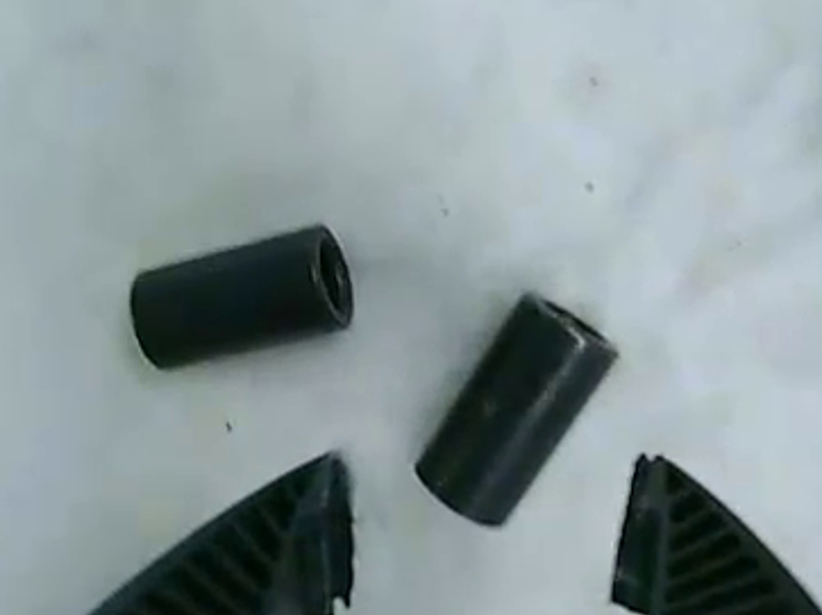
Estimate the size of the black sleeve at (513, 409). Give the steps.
Real span ≈ 3.8 cm
Opposite edges: (448, 508), (576, 317)
Span in pixels = √((576 - 448)² + (508 - 317)²) = 230 px
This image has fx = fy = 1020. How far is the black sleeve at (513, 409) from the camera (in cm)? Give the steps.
Depth = focal length × real span / span in pixels = 1020 × 3.8 / 230 = 16.9 cm
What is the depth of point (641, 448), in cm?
17.6
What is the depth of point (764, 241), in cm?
16.8
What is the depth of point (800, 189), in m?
0.17
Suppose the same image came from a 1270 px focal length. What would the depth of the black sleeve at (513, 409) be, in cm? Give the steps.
Depth = focal length × real span / span in pixels = 1270 × 3.8 / 230 = 21.0 cm
